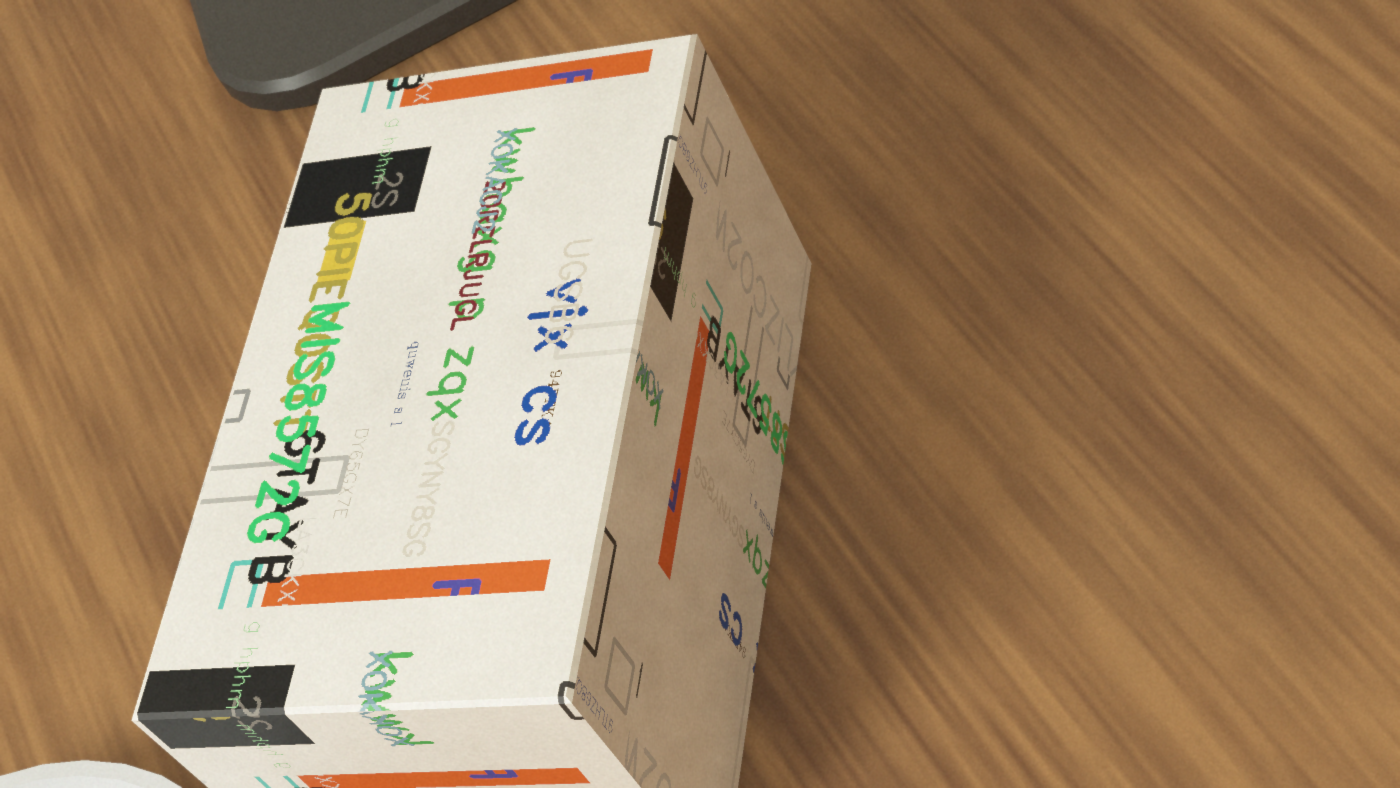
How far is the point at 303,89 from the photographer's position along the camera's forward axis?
52.8 centimetres

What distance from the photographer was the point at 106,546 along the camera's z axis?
47.6cm

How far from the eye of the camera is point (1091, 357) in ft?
1.37

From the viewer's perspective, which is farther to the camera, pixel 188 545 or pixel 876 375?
pixel 876 375

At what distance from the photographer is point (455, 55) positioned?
527 mm

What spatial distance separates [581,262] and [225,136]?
186 mm

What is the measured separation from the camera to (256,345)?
0.40 m

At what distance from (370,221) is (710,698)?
0.10 m

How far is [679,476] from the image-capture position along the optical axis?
1.243 ft

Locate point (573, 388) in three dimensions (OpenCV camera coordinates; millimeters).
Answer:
(-20, -1, 366)

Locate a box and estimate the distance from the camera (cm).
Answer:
(497, 444), 36.4 cm

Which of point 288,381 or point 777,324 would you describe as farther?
point 777,324

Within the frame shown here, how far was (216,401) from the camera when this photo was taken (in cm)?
49.0

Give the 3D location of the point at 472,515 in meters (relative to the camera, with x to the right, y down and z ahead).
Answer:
(-0.035, 0.019, 0.358)

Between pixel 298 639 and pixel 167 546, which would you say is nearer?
pixel 298 639

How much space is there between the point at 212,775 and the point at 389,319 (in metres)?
0.08

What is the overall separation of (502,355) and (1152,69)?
6.07 inches

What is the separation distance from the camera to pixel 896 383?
431mm
